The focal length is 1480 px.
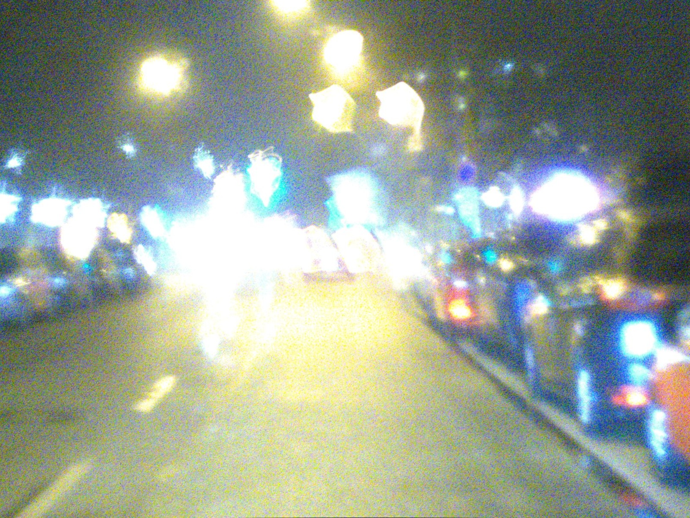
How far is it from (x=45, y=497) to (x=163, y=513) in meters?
0.86

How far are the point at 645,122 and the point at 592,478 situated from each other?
27.6m

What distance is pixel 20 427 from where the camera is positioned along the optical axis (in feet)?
38.4

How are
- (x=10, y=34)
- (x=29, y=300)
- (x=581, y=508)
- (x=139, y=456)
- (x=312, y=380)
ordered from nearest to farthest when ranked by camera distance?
1. (x=581, y=508)
2. (x=139, y=456)
3. (x=312, y=380)
4. (x=29, y=300)
5. (x=10, y=34)

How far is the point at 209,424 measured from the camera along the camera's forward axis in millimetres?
11929

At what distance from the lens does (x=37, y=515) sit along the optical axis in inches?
316

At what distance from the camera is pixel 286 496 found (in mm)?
8771

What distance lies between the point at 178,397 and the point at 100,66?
96.4 feet

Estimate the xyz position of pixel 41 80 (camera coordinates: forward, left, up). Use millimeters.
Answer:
(42513, 8717, 5101)

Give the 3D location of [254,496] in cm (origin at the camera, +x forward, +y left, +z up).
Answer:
(882, 54, -140)

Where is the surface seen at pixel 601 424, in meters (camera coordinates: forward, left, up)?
(10.48, -1.82, -1.17)

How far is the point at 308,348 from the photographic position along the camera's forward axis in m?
19.9

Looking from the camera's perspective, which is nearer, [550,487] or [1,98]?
[550,487]

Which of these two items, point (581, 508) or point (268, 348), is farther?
point (268, 348)

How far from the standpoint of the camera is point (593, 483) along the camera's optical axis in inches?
363

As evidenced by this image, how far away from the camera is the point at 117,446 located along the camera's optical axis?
10676 mm

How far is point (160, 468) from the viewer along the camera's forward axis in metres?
9.73

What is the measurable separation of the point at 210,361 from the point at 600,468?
795 cm

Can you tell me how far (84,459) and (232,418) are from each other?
8.10 feet

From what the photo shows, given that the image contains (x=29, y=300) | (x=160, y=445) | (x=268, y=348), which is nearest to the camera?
(x=160, y=445)

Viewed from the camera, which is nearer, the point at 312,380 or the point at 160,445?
the point at 160,445

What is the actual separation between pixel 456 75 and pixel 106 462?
24.0 metres

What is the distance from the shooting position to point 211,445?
10.8m
